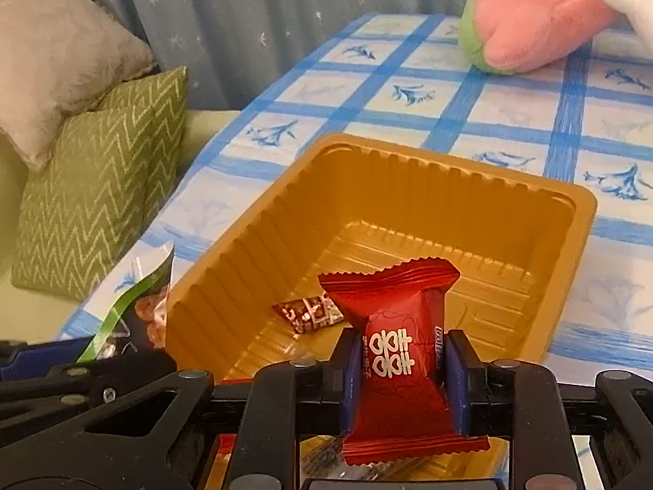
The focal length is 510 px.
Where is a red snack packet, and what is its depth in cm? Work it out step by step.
Location: (397, 307)
Endpoints: (390, 267), (417, 456)
Apparent span = sqrt((417 - 390)^2 + (456 - 267)^2) = 191 px
Real span: about 5.5 cm
Depth = focal length * real span / apparent span = 510 * 5.5 / 191 = 14.7 cm
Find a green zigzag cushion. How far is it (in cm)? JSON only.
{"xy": [79, 218], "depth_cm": 77.8}
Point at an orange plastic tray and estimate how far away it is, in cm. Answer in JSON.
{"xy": [356, 203], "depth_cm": 40.2}
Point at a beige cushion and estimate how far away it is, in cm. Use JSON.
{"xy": [34, 54], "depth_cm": 80.8}
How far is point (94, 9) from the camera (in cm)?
96.4
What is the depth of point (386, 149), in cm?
37.2
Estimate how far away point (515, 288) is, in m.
0.343
